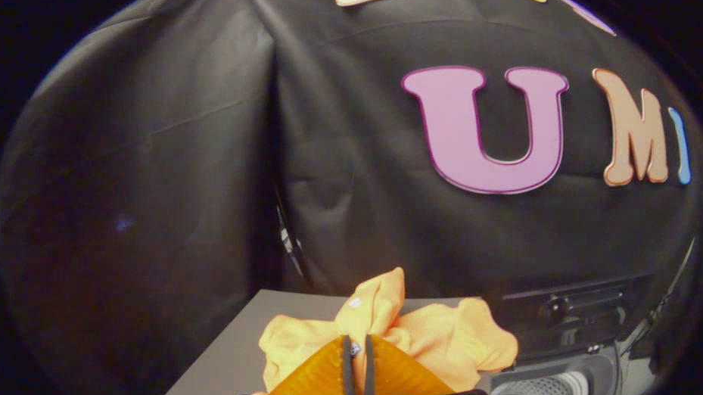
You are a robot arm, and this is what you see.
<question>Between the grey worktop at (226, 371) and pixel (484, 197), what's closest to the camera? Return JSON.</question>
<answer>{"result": "grey worktop at (226, 371)"}</answer>
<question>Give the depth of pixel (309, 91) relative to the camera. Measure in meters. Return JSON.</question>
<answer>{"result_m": 0.480}</answer>
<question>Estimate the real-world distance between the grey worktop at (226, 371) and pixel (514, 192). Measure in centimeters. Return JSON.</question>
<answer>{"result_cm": 60.3}</answer>
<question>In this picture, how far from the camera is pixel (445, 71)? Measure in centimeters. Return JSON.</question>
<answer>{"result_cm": 39.2}</answer>
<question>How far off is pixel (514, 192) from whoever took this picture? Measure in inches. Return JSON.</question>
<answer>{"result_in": 16.8}</answer>
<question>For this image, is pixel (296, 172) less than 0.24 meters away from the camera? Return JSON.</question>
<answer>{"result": false}</answer>
